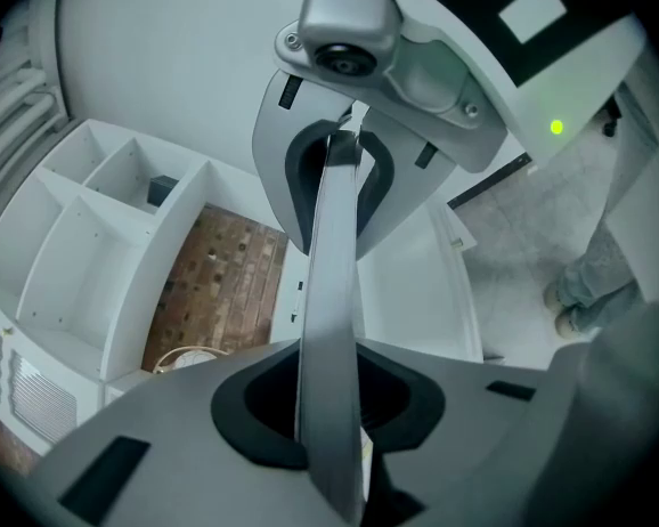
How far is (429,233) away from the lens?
0.291 meters

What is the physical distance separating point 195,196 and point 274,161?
63.0 cm

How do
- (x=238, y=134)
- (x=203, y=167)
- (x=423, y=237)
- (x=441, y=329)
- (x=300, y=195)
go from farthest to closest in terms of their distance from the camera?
(x=238, y=134), (x=203, y=167), (x=423, y=237), (x=441, y=329), (x=300, y=195)

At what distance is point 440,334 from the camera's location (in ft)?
0.730

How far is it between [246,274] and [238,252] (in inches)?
4.21

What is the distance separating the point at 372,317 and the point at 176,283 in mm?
694

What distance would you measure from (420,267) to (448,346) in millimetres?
136

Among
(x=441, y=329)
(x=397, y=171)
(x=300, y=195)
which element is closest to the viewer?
(x=397, y=171)

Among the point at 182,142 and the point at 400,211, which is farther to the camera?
the point at 182,142

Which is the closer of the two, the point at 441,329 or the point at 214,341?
the point at 441,329

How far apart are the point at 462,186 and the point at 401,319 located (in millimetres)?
977

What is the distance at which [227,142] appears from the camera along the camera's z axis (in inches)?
26.46

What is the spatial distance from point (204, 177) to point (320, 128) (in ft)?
2.162

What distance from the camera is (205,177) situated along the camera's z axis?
0.500 meters

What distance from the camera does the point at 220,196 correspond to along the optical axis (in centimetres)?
61.0

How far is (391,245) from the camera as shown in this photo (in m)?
0.356

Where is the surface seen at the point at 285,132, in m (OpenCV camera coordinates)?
(-0.020, -0.060, 0.066)

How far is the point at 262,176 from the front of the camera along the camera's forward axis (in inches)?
3.36

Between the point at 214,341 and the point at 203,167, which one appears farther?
the point at 214,341

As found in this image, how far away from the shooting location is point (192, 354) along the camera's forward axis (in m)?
0.310

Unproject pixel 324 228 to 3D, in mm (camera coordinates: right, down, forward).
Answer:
(-3, -21, 102)

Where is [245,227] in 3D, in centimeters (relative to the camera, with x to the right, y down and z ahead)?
(-40.7, -17.3, 77.3)

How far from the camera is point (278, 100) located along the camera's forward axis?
2.22 inches
